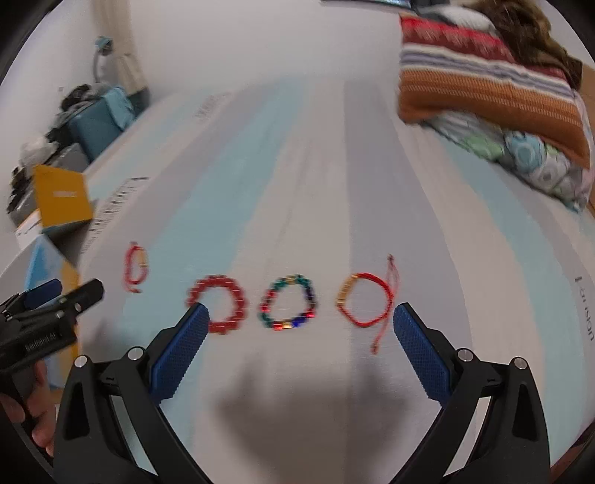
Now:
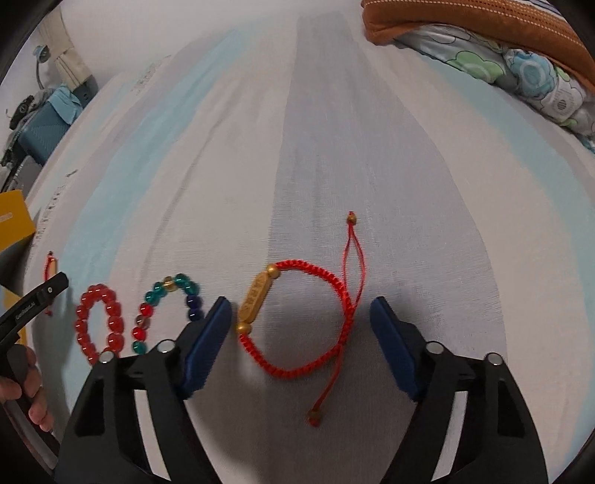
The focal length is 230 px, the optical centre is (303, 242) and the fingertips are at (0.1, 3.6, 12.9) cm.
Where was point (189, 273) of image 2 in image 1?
[303, 274]
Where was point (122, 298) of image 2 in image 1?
[246, 285]
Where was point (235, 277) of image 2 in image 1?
[332, 278]
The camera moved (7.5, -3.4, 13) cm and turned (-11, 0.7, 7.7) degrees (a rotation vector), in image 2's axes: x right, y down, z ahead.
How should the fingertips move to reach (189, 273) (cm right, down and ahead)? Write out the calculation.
Match in image 1: (303, 274)
Lens distortion: too large to triangulate
Depth by eye ≈ 14.0 cm
Right of the camera ≈ -7.7 cm
Down from the camera ≈ 2.1 cm
From the fingertips = (right, down, depth) − fingertips = (-7.7, 2.1, 14.0) − (0.1, 3.6, 12.9) = (-7.8, -1.5, 1.1) cm
If I closed now, would that point be between the fingertips? no
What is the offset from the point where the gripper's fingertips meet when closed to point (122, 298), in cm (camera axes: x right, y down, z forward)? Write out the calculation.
Match in image 1: (246, 285)
Lens distortion: too large to triangulate
Depth by eye ≈ 13.6 cm
Right of the camera ≈ -14.4 cm
Down from the camera ≈ 4.4 cm
From the fingertips = (right, down, depth) − fingertips = (-14.4, 4.4, 13.6) − (0.1, 3.6, 12.9) = (-14.5, 0.8, 0.7) cm
If I closed now, would that point be between the fingertips? no
